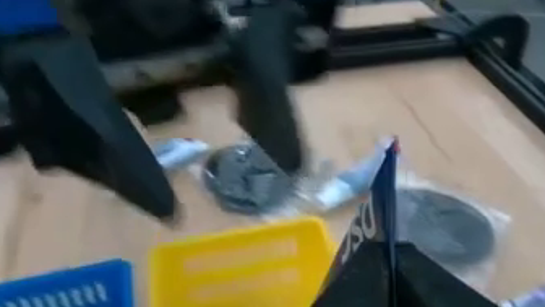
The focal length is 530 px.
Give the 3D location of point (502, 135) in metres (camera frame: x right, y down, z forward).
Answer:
(0.232, -0.018, 0.510)

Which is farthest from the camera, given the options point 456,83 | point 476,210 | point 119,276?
point 456,83

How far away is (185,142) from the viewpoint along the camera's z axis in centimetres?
50.3

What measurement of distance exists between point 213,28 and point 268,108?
55 mm

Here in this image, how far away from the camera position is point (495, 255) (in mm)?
385

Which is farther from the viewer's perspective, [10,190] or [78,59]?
[10,190]

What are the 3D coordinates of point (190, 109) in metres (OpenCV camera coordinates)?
(-0.084, -0.045, 0.566)

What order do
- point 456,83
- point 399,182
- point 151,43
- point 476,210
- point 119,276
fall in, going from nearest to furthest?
point 151,43 < point 119,276 < point 476,210 < point 399,182 < point 456,83

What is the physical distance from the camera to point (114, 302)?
33.2cm

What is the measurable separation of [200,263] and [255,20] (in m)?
0.176

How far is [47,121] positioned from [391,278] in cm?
15.5

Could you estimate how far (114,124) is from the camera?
186 millimetres

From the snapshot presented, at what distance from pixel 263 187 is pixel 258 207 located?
2.1 centimetres

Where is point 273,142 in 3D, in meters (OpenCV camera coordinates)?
(0.001, -0.004, 0.210)

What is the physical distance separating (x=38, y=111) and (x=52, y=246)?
0.250 metres

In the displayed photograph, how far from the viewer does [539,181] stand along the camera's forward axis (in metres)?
0.453

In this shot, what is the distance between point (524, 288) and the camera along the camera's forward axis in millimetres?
360

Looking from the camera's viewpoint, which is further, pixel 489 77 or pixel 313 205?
pixel 489 77

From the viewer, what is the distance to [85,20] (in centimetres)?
21.7

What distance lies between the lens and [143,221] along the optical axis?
436 mm

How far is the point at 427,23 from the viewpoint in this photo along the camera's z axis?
672mm

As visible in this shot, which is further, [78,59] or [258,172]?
[258,172]

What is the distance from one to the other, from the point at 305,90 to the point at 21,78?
0.421m
